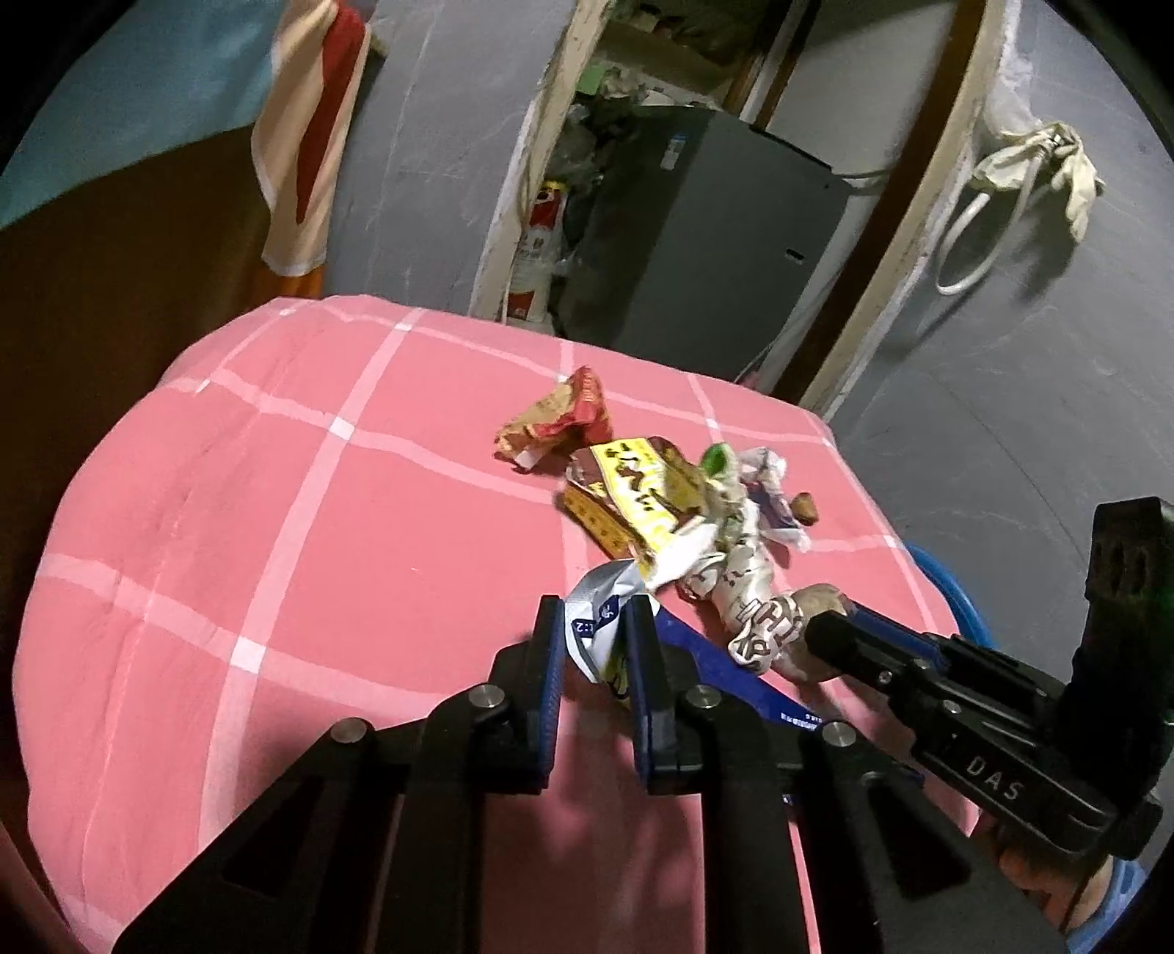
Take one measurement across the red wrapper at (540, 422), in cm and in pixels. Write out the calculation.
Actual size ≈ 5.3 cm
Endpoints: (495, 439), (603, 401)
Size in the image = √((603 - 495)² + (439 - 401)²) = 114 px
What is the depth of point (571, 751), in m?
0.115
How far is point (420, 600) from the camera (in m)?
0.135
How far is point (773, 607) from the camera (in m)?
0.150
